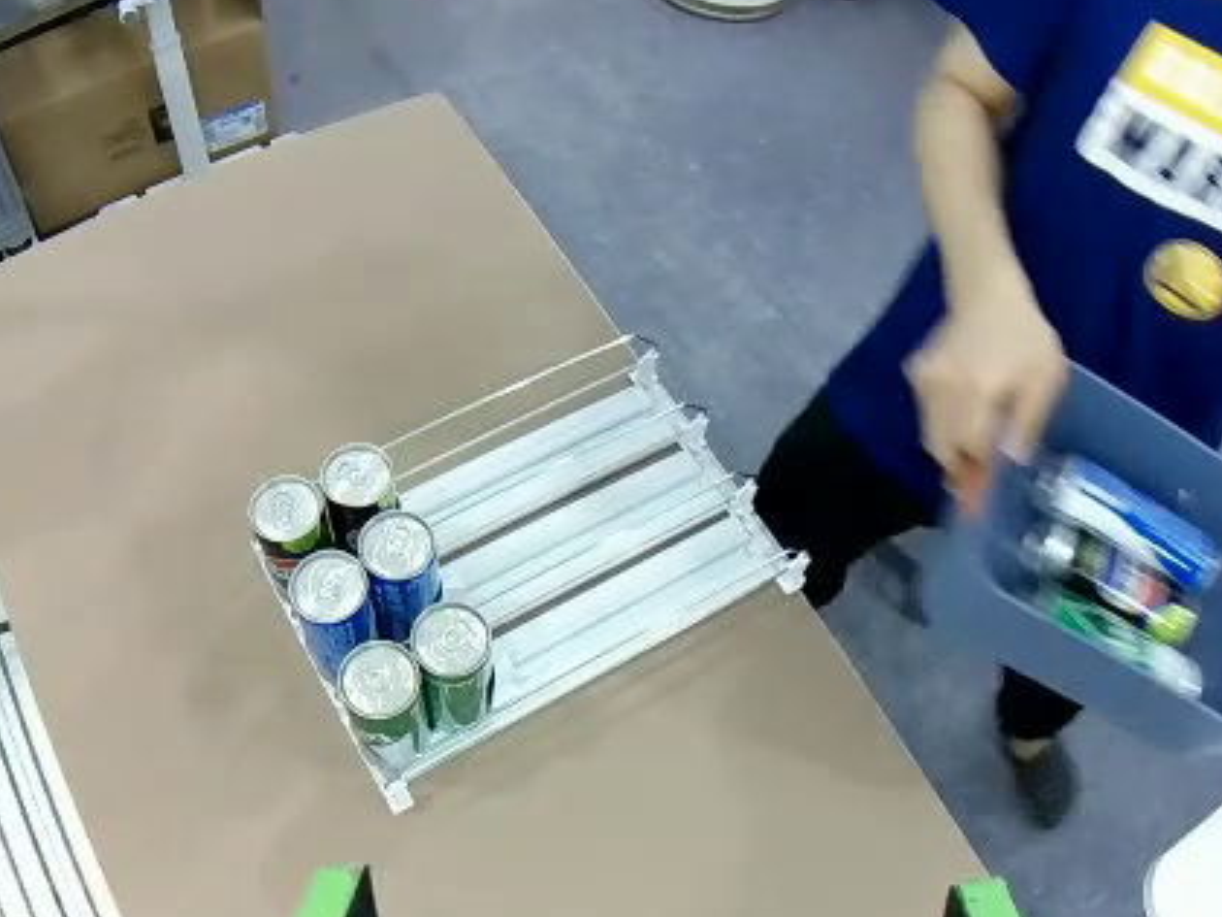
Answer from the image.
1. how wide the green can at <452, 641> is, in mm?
44 mm, roughly.
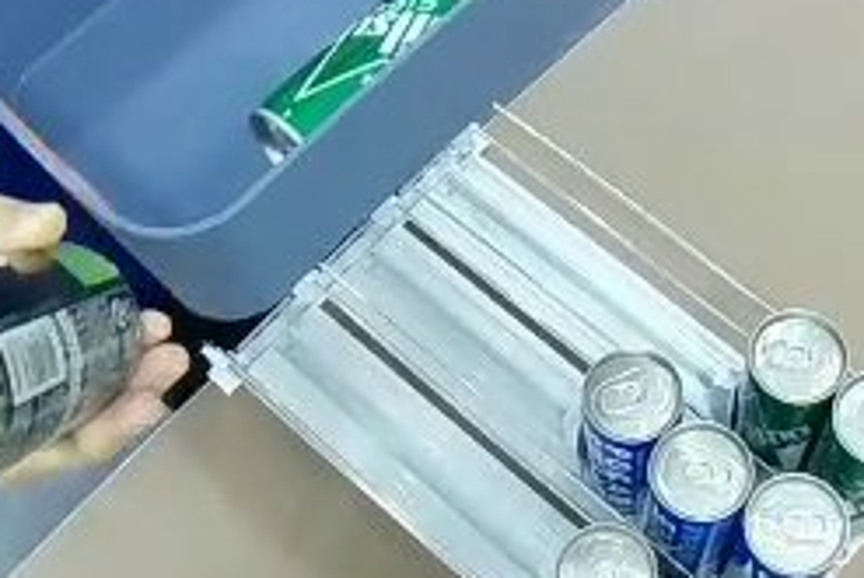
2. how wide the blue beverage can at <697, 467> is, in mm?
47 mm, roughly.
